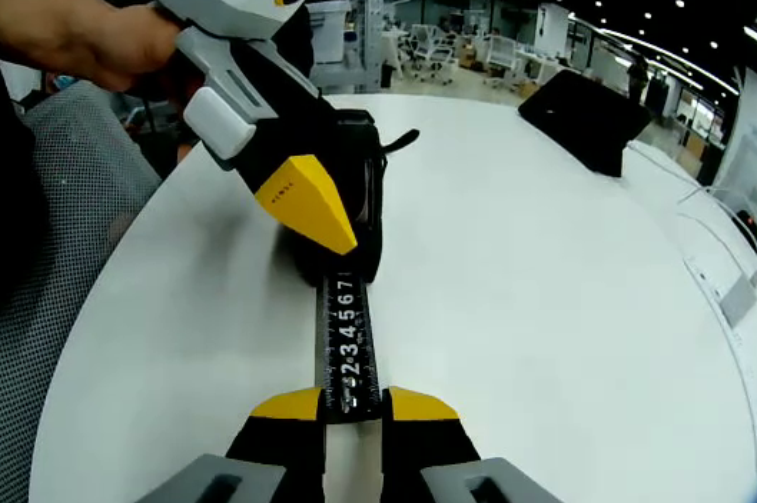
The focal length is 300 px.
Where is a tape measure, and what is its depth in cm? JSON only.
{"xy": [349, 369], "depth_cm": 11.8}
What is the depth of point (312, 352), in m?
0.148
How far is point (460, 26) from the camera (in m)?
4.010
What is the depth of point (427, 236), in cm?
21.5
